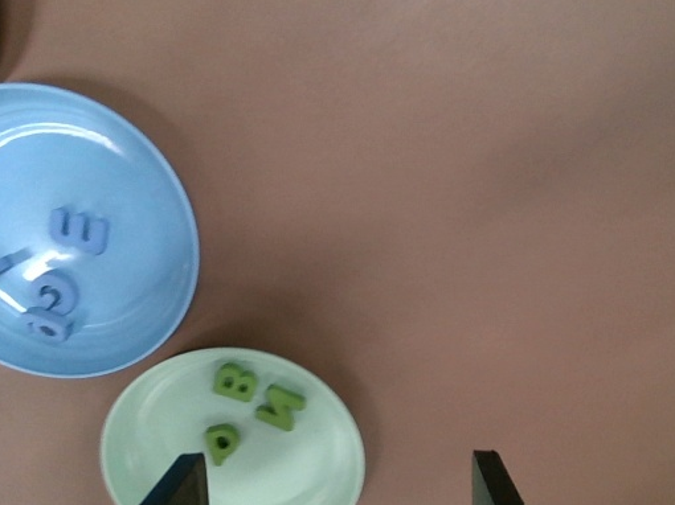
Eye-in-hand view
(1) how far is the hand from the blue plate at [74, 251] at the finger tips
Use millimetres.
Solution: 289
